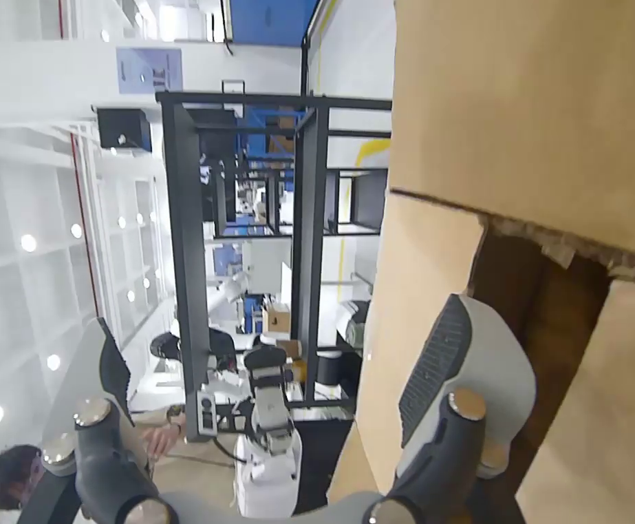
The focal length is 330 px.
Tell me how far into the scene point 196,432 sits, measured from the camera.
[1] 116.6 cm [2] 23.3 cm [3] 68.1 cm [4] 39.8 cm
[4] 39.8 cm
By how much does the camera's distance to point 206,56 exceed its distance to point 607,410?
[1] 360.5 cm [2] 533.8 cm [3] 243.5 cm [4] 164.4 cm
[1] 360.5 cm
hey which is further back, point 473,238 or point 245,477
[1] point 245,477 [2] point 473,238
[1] point 245,477
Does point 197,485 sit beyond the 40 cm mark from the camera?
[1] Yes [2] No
[1] Yes
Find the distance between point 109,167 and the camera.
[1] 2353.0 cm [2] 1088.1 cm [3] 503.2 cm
[3] 503.2 cm
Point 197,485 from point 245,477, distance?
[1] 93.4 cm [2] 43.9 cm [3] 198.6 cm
[2] 43.9 cm
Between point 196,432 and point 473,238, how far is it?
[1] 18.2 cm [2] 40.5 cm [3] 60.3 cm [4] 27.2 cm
[2] 40.5 cm
